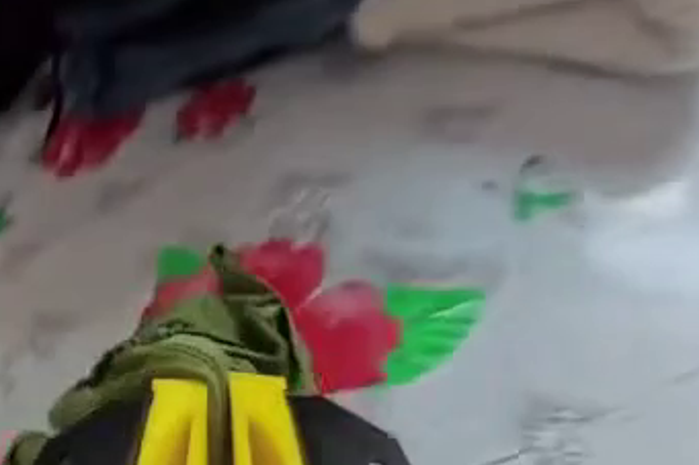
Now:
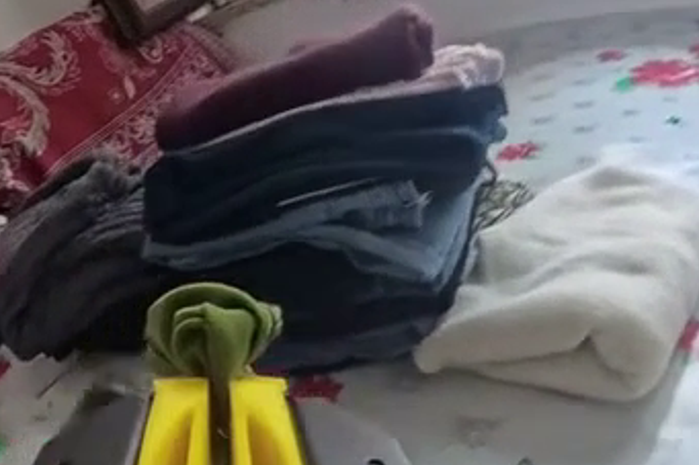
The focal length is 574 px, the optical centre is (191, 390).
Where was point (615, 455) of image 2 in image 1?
[665, 152]
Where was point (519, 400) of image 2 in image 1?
[514, 77]
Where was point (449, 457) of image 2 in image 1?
[420, 162]
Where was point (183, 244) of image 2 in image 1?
out of view
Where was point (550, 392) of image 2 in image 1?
[557, 65]
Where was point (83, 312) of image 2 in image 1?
out of view
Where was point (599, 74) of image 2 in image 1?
out of view
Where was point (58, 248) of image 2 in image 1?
out of view
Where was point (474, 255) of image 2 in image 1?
out of view
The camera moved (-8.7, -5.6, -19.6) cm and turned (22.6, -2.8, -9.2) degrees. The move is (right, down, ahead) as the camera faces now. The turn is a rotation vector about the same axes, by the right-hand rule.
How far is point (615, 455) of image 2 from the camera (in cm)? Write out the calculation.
Same point in image 1: (665, 152)
Lens distortion: too large to triangulate
Depth ≈ 51.0 cm
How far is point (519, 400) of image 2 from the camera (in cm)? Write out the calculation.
Same point in image 1: (514, 77)
Lens distortion: too large to triangulate
Depth ≈ 62.6 cm
